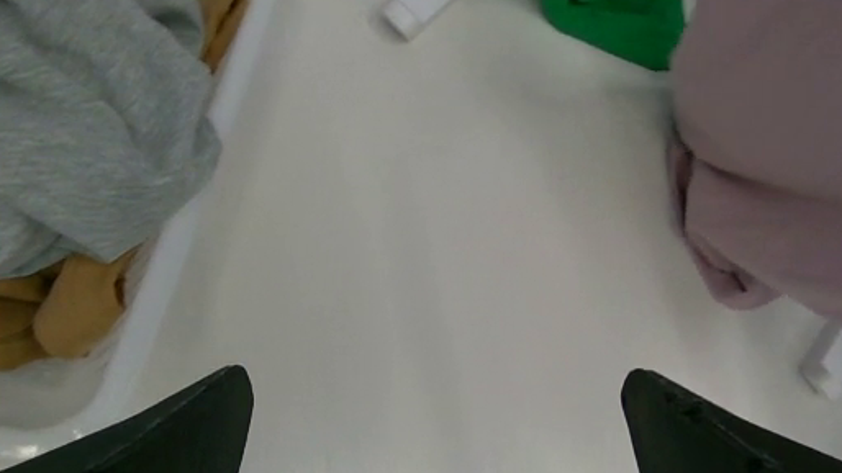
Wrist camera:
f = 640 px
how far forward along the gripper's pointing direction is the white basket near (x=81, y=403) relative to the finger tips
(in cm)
5.6
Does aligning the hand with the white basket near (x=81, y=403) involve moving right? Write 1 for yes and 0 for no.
0
